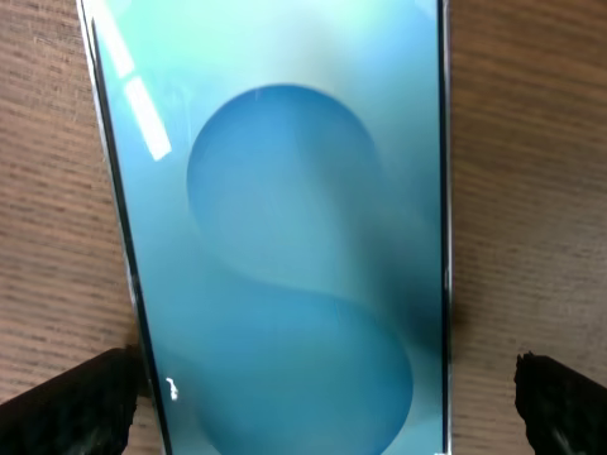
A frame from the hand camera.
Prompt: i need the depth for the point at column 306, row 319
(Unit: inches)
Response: 3.9

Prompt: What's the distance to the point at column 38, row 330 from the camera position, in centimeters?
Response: 9.9

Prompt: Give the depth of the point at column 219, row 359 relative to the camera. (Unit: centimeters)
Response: 10.0

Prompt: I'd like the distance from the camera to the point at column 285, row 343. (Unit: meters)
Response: 0.099

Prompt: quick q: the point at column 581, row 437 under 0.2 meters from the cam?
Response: Yes.

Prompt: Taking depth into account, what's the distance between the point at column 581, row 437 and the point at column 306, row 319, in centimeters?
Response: 6.0

